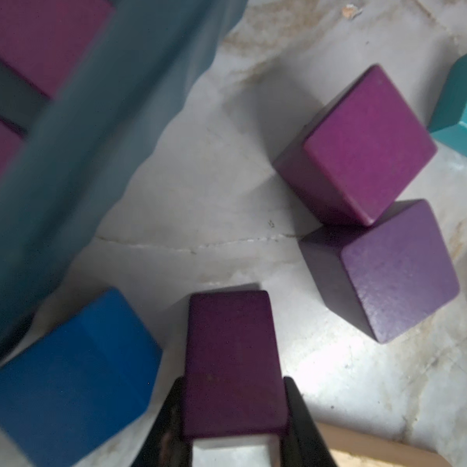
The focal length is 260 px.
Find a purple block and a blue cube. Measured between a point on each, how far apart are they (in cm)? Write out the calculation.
Purple block: at (366, 146), depth ≈ 7.1 cm
Blue cube: at (62, 397), depth ≈ 6.9 cm
Difference in the image plane ≈ 10.2 cm
Depth difference = 7.1 − 6.9 = 0.2 cm
Total distance = √(difference in the image plane² + depth difference²) = √(10.2² + 0.2²) = 10.2 cm
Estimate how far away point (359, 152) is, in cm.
7.0
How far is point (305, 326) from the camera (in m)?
0.10
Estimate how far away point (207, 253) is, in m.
0.09
